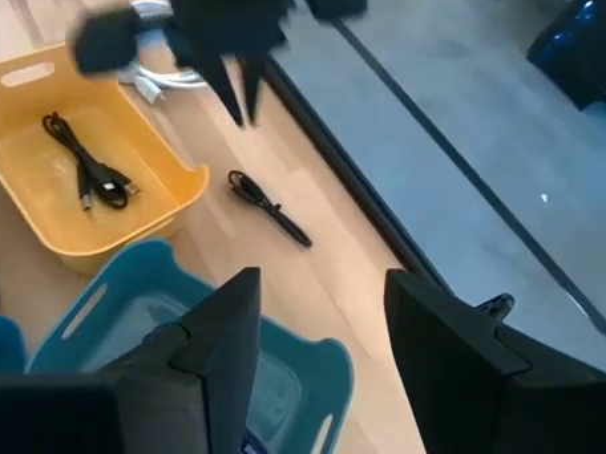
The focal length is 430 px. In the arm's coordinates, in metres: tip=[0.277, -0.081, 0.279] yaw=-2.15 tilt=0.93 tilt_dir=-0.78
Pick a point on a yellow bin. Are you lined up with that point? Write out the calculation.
Yellow bin: at (3, 96)
Spot straight below the gripper: (205, 417)
Error right in the picture ≈ -0.219 m
Error up in the picture ≈ 0.257 m
Picture right, in the arm's axes = (cos(yaw), sin(yaw)) = (cos(-2.15), sin(-2.15)) = (-0.547, -0.837)
Picture up, in the arm's axes = (-sin(yaw), cos(yaw)) = (0.837, -0.547)
Move = error right × picture right + error up × picture up = -0.219 × (-0.547, -0.837) + 0.257 × (0.837, -0.547) = (0.335, 0.043) m
Target = tip + move = (0.277, -0.081) + (0.335, 0.043) = (0.612, -0.038) m
Length of the move = √(0.335² + 0.043²) = 0.338 m
Lined up (within 0.02 m)? 0.338 ≥ 0.02, so no
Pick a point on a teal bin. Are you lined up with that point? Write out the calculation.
Teal bin: at (142, 292)
Spot straight below the gripper: (205, 417)
Error right in the picture ≈ -0.066 m
Error up in the picture ≈ 0.095 m
Picture right, in the arm's axes = (cos(yaw), sin(yaw)) = (cos(-2.15), sin(-2.15)) = (-0.547, -0.837)
Picture up, in the arm's axes = (-sin(yaw), cos(yaw)) = (0.837, -0.547)
Move = error right × picture right + error up × picture up = -0.066 × (-0.547, -0.837) + 0.095 × (0.837, -0.547) = (0.116, 0.003) m
Target = tip + move = (0.277, -0.081) + (0.116, 0.003) = (0.393, -0.078) m
Length of the move = √(0.116² + 0.003²) = 0.116 m
Lined up (within 0.02 m)? 0.116 ≥ 0.02, so no
